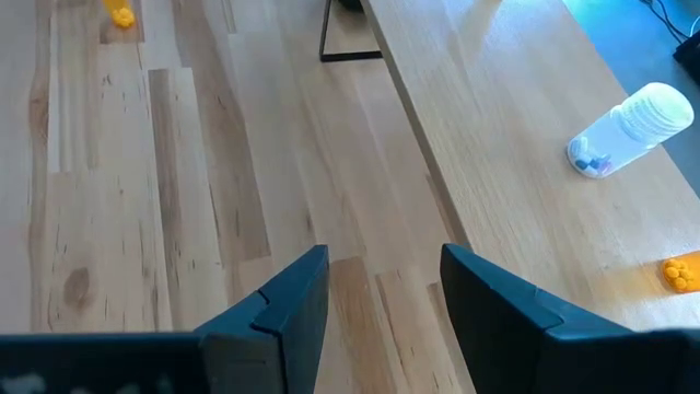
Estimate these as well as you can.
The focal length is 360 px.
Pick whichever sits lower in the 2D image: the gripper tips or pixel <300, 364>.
Pixel <300, 364>.

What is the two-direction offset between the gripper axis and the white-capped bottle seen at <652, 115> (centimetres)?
Right 15.5 cm, then up 3.0 cm.

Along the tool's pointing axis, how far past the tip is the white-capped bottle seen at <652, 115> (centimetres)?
Approximately 10.6 cm.

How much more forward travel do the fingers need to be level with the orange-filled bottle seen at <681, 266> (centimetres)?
Approximately 9.4 cm.

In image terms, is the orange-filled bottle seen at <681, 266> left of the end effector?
No.

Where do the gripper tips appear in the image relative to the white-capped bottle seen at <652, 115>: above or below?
Below.

